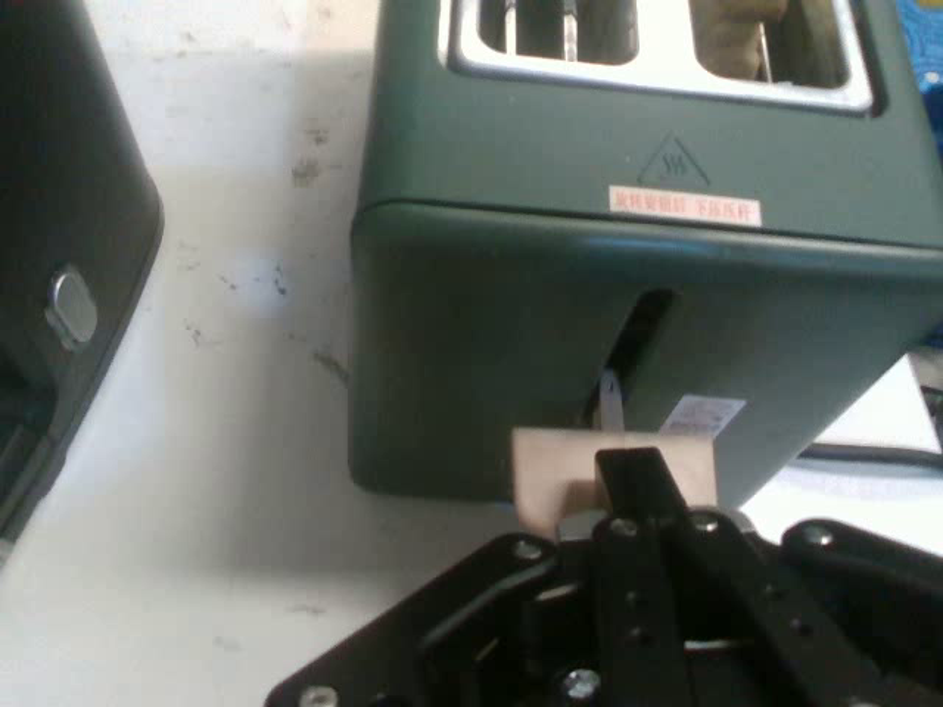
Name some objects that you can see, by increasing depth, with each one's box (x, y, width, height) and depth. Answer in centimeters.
1. green toaster: [349, 0, 594, 504]; 17.3 cm
2. black cable: [799, 443, 144, 28]; 32.4 cm

